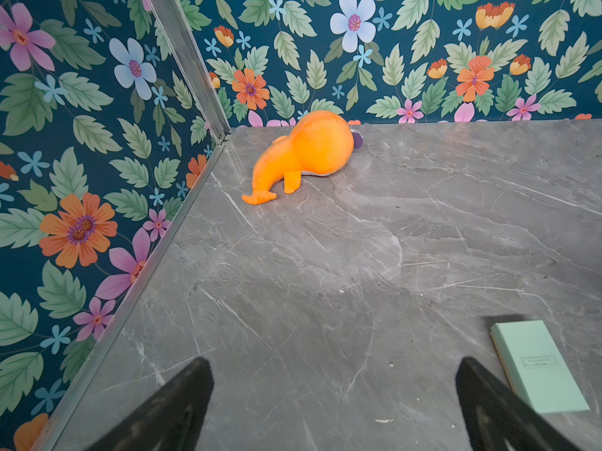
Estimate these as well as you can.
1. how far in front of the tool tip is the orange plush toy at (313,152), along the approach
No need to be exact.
Approx. 38 centimeters.
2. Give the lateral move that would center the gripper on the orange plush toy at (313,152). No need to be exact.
4 centimeters left.
